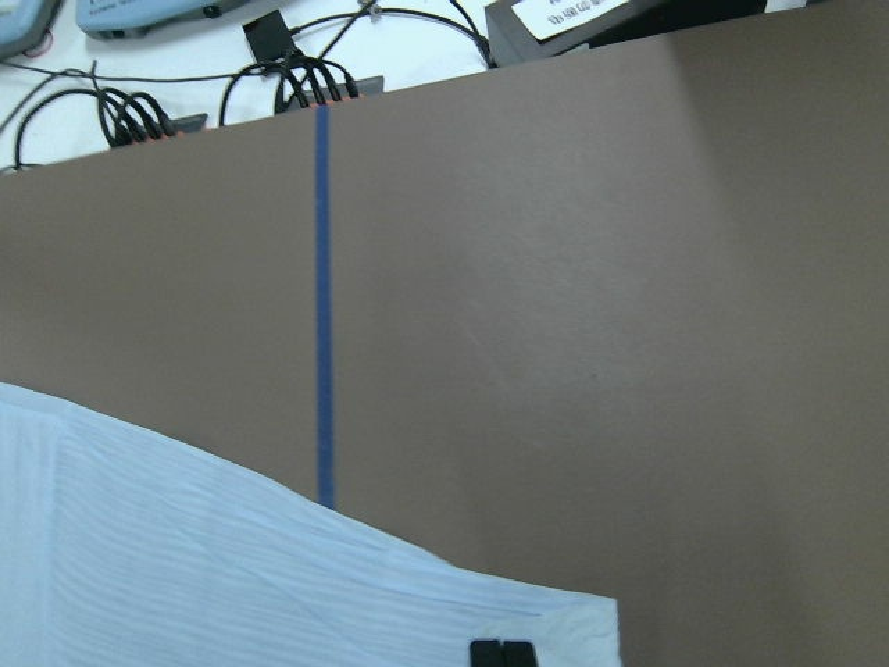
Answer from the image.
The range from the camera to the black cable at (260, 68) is 0.65 metres.
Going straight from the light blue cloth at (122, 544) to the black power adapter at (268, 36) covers 0.51 metres.
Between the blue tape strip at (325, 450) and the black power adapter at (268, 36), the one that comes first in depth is the blue tape strip.
